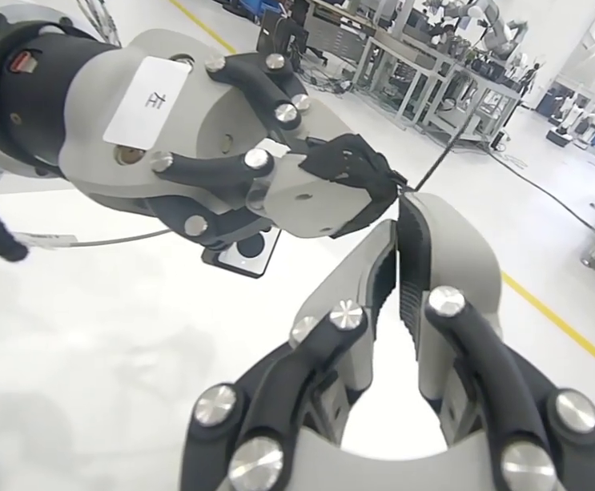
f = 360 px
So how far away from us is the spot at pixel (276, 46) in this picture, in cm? Looking through the camera, the spot at pixel (276, 46) is about 360.4 cm away.
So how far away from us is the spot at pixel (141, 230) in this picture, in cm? Looking through the camera, the spot at pixel (141, 230) is about 48.7 cm away.
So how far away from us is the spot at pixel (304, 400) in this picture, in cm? Looking through the camera, the spot at pixel (304, 400) is about 7.2 cm away.
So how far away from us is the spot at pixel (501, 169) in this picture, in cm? Looking through the camera, the spot at pixel (501, 169) is about 362.4 cm away.
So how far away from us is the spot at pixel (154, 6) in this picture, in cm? Looking through the camera, the spot at pixel (154, 6) is about 362.6 cm away.
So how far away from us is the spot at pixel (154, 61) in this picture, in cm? Looking through the camera, the spot at pixel (154, 61) is about 15.3 cm away.
